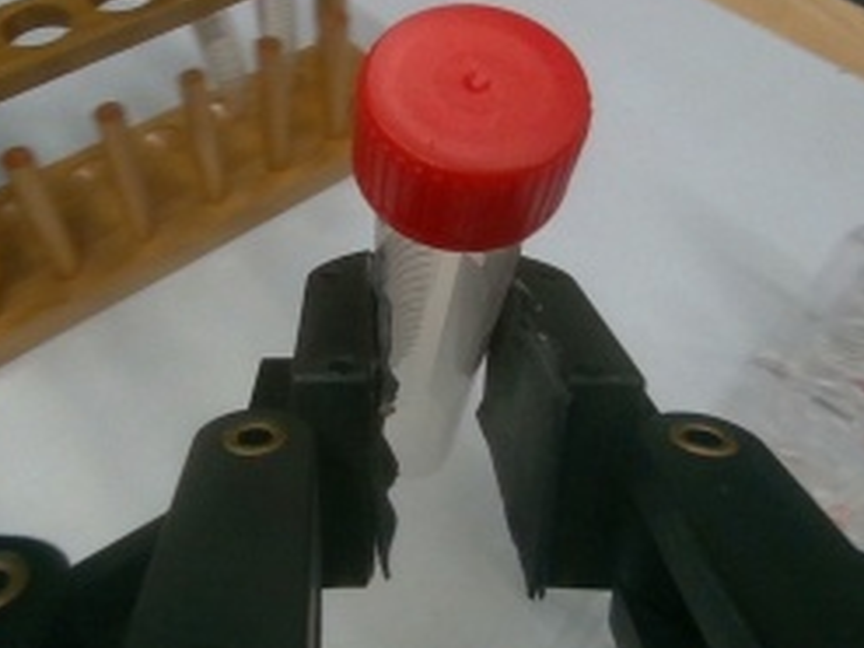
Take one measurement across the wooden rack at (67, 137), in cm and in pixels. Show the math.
Physical size ~ 10.4 cm
Endpoints: (17, 2), (125, 294)
Size in the image = sqrt((125 - 17)**2 + (294 - 2)**2) = 311 px
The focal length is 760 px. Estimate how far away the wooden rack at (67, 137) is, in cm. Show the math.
Distance = focal length * physical size / size in the image = 760 * 10.4 / 311 = 25.4 cm
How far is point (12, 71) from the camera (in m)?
0.231
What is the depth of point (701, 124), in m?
0.347
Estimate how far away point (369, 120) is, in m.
0.053
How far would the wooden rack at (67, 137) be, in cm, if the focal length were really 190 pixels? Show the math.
Distance = focal length * physical size / size in the image = 190 * 10.4 / 311 = 6.4 cm
